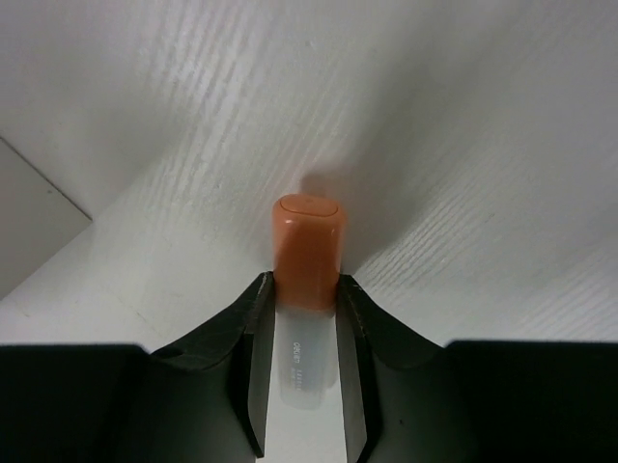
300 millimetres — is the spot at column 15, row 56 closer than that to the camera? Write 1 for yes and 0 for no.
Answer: 1
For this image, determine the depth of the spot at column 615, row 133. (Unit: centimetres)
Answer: approx. 10.5 centimetres
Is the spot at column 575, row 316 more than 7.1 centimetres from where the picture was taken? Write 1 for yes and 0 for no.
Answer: 1
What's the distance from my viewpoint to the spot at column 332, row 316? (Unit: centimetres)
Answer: approx. 14.7 centimetres
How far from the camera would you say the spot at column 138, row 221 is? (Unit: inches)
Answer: approx. 5.8 inches
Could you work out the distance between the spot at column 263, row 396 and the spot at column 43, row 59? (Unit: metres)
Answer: approx. 0.124 metres
